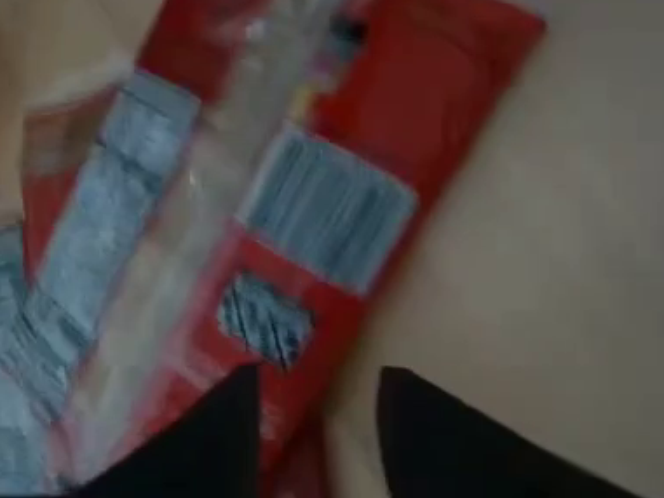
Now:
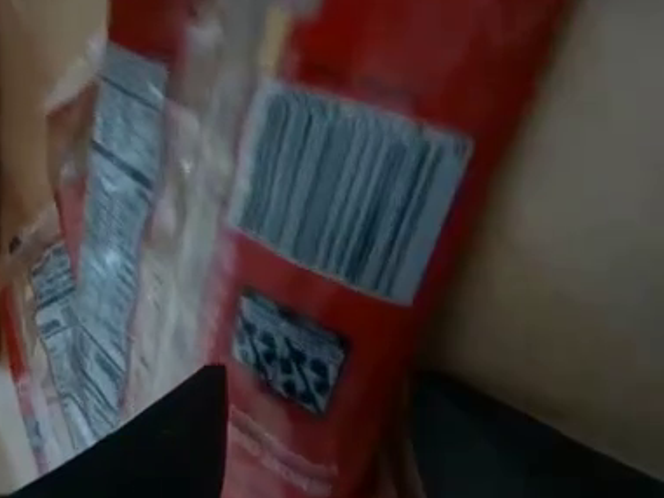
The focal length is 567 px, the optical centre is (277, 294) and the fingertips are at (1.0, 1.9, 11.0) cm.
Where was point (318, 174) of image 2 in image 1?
[313, 198]
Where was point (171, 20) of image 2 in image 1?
[204, 64]
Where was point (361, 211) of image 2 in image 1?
[340, 229]
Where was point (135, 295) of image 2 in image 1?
[123, 270]
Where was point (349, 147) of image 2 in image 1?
[339, 184]
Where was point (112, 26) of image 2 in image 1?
[142, 56]
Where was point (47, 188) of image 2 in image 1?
[13, 174]
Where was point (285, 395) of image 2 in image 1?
[259, 353]
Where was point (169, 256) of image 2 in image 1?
[170, 242]
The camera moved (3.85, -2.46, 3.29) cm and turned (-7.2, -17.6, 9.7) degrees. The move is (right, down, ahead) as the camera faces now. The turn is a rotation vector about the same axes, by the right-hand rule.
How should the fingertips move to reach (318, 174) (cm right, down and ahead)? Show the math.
In image 1: (313, 198)
Lens distortion: small
With the camera's turn undone = (313, 198) rotated by (7.2, 17.6, -9.7) degrees = (475, 92)
Shift in x = 475 - 318 = 157 px
Pixels from centre = 475 - 277 = 198 px
Depth = (focal length * move right - pixels from centre * move ahead) / shift = (567 * 3.85 - 198 * 3.29) / 157 = (2182.95 - 651.42) / 157 = 1531.53 / 157 = 9.8 cm
Right of the camera = (x - centre x) * depth / focal length = (318 - 277) * 9.8 / 567 = 0.7 cm
Down from the camera = (y - centre y) * depth / focal length = (174 - 294) * 9.8 / 567 = -2.1 cm
From the fingertips = (right, down, depth) - fingertips = (0.7, -2.1, 9.8) - (1.0, 1.9, 11.0) = (-0.3, -4.0, -1.2) cm
Between the fingers? no
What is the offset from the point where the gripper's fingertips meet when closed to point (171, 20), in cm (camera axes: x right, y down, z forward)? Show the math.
In image 1: (204, 64)
Lens distortion: small
With the camera's turn undone = (204, 64) rotated by (7.2, 17.6, -9.7) degrees = (333, -21)
Shift in x = 333 - 171 = 162 px
Pixels from centre = 333 - 277 = 56 px
Depth = (focal length * move right - pixels from centre * move ahead) / shift = (567 * 3.85 - 56 * 3.29) / 162 = (2182.95 - 184.24) / 162 = 1998.71 / 162 = 12.3 cm
Right of the camera = (x - centre x) * depth / focal length = (171 - 277) * 12.3 / 567 = -2.3 cm
Down from the camera = (y - centre y) * depth / focal length = (20 - 294) * 12.3 / 567 = -5.9 cm
From the fingertips = (right, down, depth) - fingertips = (-2.3, -5.9, 12.3) - (1.0, 1.9, 11.0) = (-3.3, -7.8, 1.3) cm
Between the fingers? no
